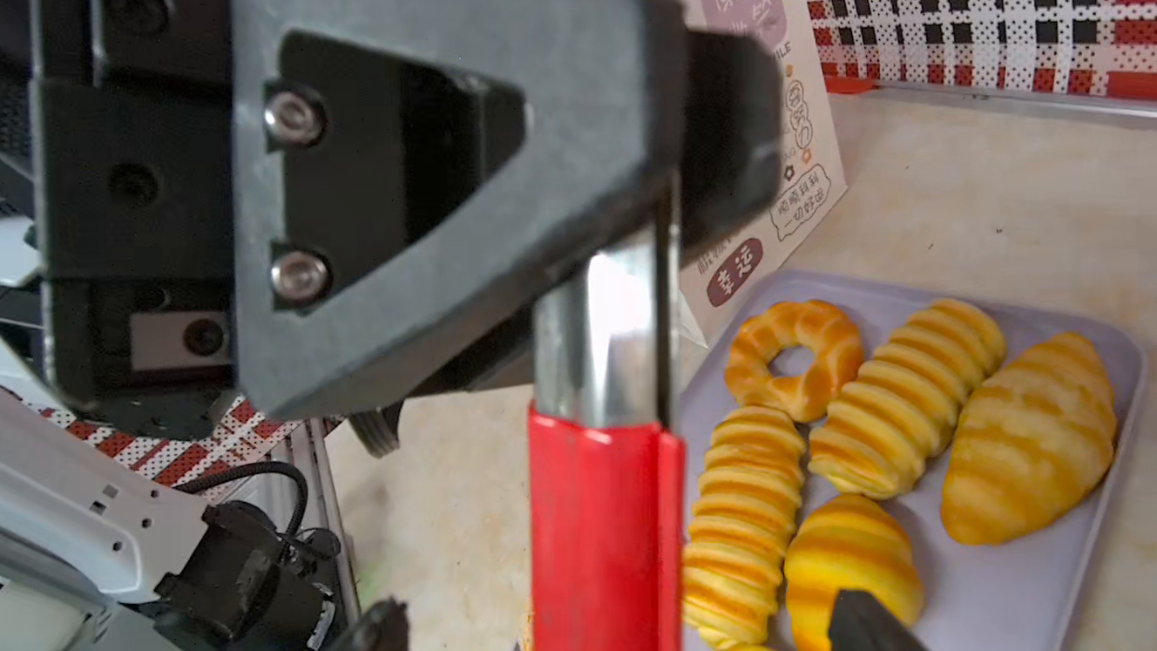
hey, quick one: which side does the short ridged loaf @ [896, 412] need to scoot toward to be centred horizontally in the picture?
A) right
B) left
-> B)
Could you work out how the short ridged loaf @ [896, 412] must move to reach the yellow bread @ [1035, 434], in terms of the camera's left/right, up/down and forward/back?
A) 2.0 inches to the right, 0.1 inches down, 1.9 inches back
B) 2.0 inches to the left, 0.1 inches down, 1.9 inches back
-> A)
